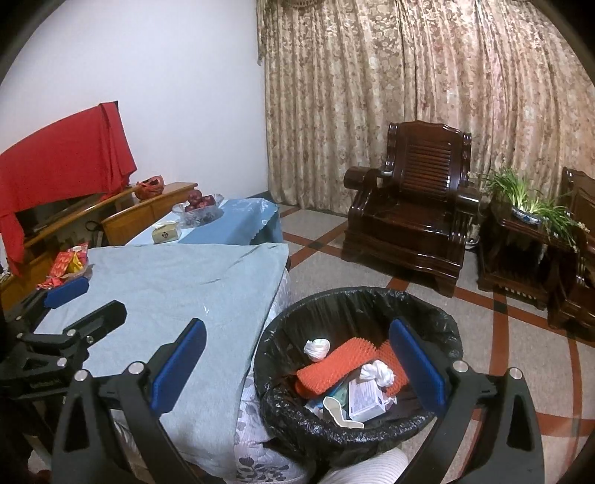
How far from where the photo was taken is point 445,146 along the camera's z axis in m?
1.332

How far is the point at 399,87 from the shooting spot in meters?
1.403

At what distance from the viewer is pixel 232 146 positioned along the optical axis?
88.83 inches

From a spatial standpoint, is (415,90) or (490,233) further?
(415,90)

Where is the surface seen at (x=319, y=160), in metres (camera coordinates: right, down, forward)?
(0.236, -1.000, 2.293)

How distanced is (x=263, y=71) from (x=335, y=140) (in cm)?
139.4

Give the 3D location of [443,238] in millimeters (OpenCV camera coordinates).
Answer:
(801, -86, 1068)

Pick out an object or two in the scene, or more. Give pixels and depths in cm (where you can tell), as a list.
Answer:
- plant stand (528, 227)
- light blue cloth (167, 283): 58.2 cm
- black bag (357, 294): 47.1 cm
- small white box (366, 398): 32.0 cm

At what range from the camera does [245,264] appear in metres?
0.636

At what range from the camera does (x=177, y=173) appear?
185.6 centimetres

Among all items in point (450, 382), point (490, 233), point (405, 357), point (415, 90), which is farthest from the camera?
point (415, 90)

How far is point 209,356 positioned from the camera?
14.48 inches

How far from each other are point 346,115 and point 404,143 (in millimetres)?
710

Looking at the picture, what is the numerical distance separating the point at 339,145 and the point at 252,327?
215.0cm

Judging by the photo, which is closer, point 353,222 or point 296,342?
point 296,342

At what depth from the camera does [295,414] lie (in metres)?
0.236

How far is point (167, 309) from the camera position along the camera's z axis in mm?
486

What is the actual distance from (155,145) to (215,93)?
0.853m
